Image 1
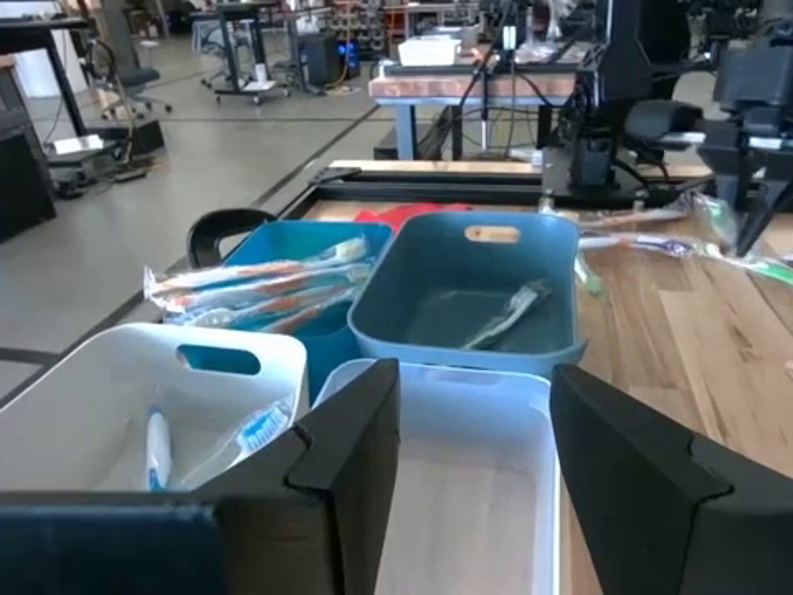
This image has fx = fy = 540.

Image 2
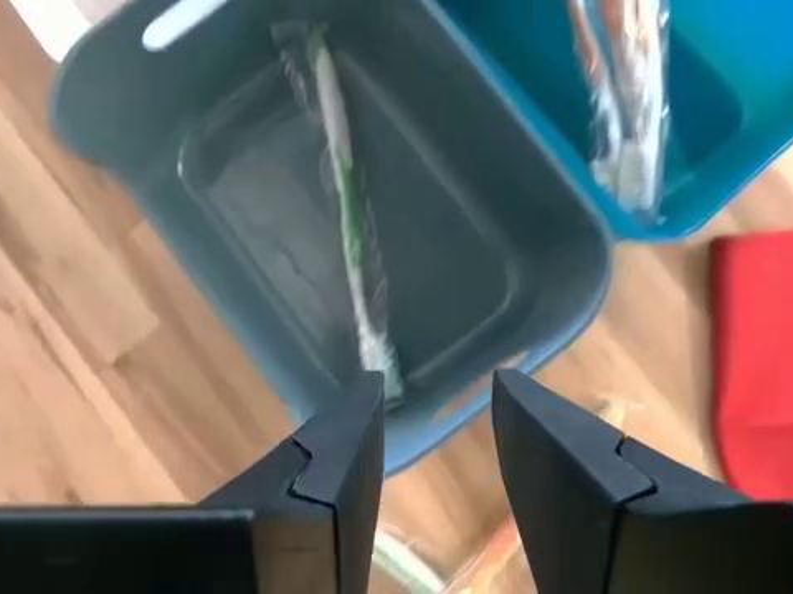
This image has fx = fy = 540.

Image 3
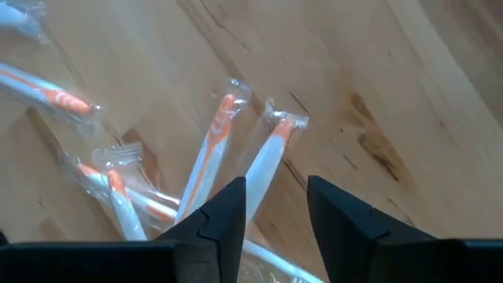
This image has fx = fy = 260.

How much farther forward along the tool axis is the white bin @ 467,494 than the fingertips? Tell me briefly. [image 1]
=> Looks like 15.3 cm.
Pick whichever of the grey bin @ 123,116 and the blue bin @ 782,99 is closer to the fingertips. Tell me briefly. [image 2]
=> It's the grey bin.
